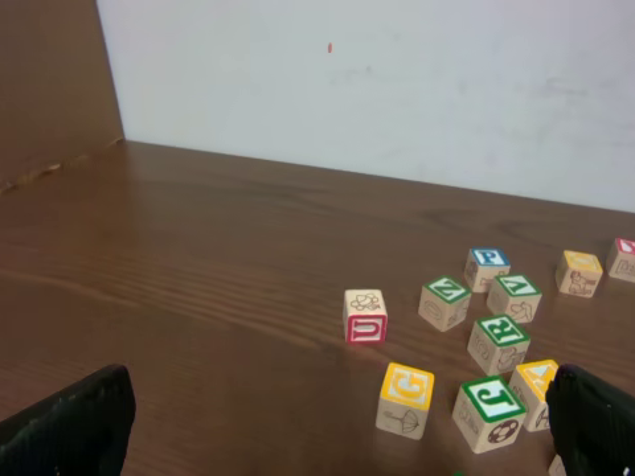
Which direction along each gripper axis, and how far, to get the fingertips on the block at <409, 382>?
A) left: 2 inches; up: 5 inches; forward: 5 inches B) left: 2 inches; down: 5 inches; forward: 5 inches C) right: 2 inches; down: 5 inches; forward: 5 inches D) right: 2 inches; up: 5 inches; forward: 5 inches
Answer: C)
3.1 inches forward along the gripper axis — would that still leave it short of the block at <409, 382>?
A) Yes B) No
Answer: A)
